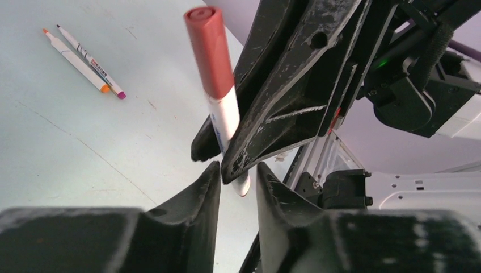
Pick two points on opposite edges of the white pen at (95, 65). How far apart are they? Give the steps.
Actual size ~ 13.4 cm
Opposite edges: (59, 25), (124, 98)
Apparent size = sqrt((124 - 59)**2 + (98 - 25)**2) = 98 px
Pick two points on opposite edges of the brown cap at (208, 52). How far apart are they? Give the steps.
Actual size ~ 1.1 cm
Opposite edges: (195, 56), (227, 47)
Apparent size = sqrt((227 - 195)**2 + (56 - 47)**2) = 33 px
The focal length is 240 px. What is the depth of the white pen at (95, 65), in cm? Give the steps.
Distance = focal length * actual size / apparent size = 240 * 13.4 / 98 = 32.8 cm
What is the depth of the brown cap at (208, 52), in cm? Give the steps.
Distance = focal length * actual size / apparent size = 240 * 1.1 / 33 = 8.0 cm
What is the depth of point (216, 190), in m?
0.114
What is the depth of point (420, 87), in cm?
18.5
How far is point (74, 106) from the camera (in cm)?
31.3
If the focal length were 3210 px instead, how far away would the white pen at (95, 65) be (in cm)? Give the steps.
Distance = focal length * actual size / apparent size = 3210 * 13.4 / 98 = 438.9 cm
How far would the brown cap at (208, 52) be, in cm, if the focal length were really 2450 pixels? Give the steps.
Distance = focal length * actual size / apparent size = 2450 * 1.1 / 33 = 81.7 cm
